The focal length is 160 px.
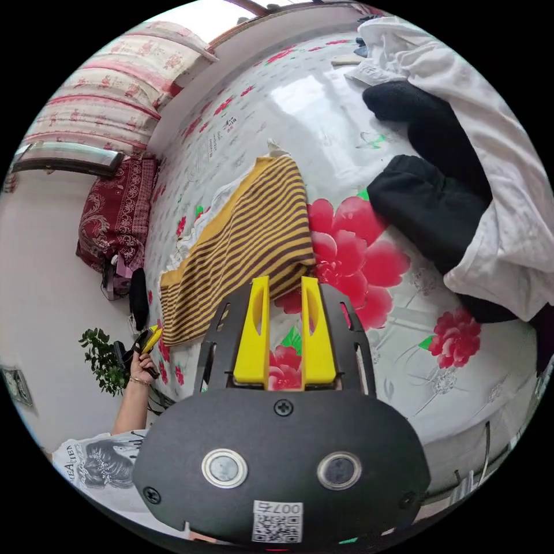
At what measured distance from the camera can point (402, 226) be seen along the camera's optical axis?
0.438 feet

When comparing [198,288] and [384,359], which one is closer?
[384,359]

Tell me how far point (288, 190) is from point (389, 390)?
306 millimetres

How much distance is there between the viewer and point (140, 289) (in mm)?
688

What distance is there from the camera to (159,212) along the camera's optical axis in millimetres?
696

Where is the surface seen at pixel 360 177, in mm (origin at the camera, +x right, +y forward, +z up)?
(111, 173, 141)

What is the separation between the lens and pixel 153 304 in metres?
0.630

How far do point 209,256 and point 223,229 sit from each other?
0.064 metres

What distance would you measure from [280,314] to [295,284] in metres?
0.059

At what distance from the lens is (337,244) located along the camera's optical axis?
19.3 centimetres

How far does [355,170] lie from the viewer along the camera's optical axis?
0.177 meters

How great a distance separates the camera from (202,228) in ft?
1.224

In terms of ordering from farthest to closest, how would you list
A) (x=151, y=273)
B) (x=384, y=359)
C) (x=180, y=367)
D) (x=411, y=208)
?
(x=151, y=273)
(x=180, y=367)
(x=384, y=359)
(x=411, y=208)

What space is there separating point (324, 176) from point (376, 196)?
9.5 cm

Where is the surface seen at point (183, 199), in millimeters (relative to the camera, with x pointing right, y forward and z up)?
(-361, 500, 310)

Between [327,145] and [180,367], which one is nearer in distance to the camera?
[327,145]

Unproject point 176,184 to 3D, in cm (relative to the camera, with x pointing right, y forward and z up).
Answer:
(-48.5, 58.8, 46.2)

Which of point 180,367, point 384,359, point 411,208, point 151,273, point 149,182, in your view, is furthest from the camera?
point 149,182

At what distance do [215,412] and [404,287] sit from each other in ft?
0.636

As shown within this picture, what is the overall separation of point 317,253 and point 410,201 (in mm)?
129

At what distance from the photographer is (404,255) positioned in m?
0.146

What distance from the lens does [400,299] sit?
14.7cm
